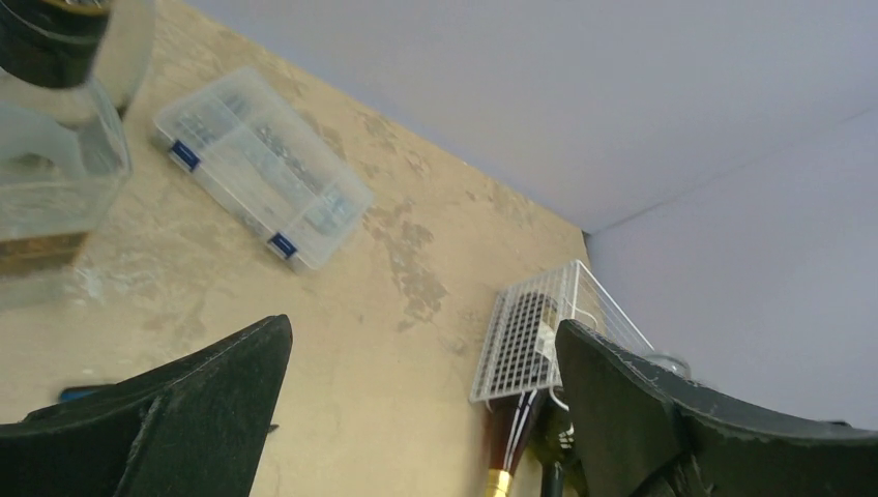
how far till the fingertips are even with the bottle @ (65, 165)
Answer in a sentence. I'd say 0.076 meters.
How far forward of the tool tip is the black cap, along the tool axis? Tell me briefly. 0.065 meters.
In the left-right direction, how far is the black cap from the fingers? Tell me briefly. 0.117 meters left or so.
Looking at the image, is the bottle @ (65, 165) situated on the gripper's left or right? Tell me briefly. Looks like left.
